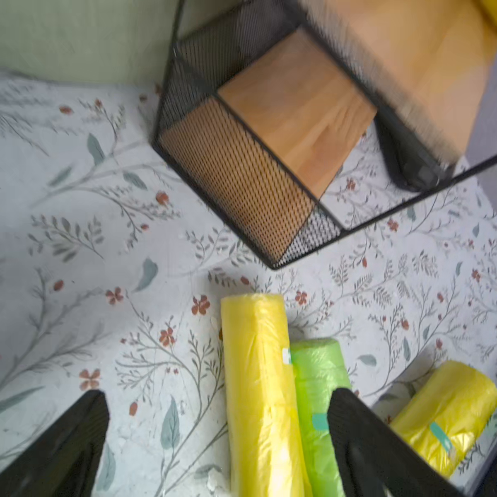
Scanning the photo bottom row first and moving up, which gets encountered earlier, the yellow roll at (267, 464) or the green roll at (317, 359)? The yellow roll.
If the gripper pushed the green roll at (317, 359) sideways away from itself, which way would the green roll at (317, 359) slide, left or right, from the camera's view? Right.
